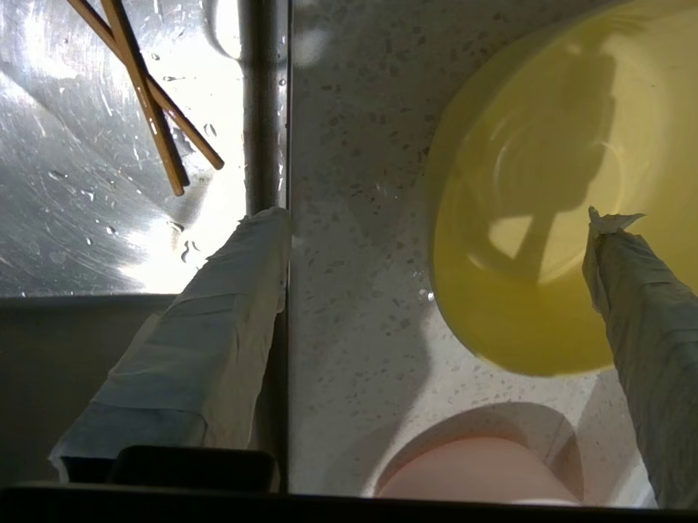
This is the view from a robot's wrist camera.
Measured from the camera, is the speckled counter at <358, 218> farther than the pale-pink bowl at <476, 476>? Yes or no?

no

For the log: distance between the speckled counter at <358, 218> and the pale-pink bowl at <476, 476> in m? Number only.

0.136

Which sits closer to the camera, pixel <552, 113> or pixel <354, 274>, in this frame?

pixel <552, 113>

